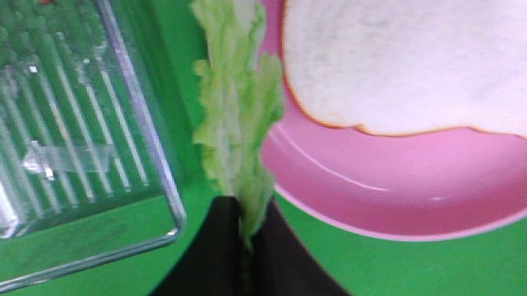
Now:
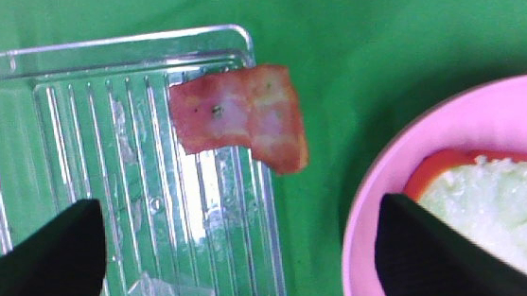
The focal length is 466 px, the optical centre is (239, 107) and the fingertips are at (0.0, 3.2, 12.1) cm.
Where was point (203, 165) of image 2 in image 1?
[64, 13]
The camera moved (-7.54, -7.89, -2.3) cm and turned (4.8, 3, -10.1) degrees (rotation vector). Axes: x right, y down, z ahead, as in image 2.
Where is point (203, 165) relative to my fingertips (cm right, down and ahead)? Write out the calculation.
Match in image 1: (64, 13)
Lens distortion: small
Without the rotation = (64, 13) rotated by (-4.8, -3, 10.1) degrees = (55, 20)
Parallax in x = 55 − 203 = -148 px
Pixels from centre = 55 − 239 = -184 px
Depth = (focal length × move right − pixels from centre × move ahead) / parallax = (466 × (-7.54) − (-184) × (-2.3)) / (-148) = (-3513.64 − 423.2) / (-148) = -3936.84 / (-148) = 26.6 cm
Right of the camera = (x − centre x) × depth / focal length = (203 − 239) × 26.6 / 466 = -2.1 cm
Down from the camera = (y − centre y) × depth / focal length = (165 − 107) × 26.6 / 466 = 3.3 cm
From the fingertips = (right, down, depth) − fingertips = (-2.1, 3.3, 26.6) − (0.0, 3.2, 12.1) = (-2.1, 0.1, 14.5) cm
Would closing now pinch that exact spot? no
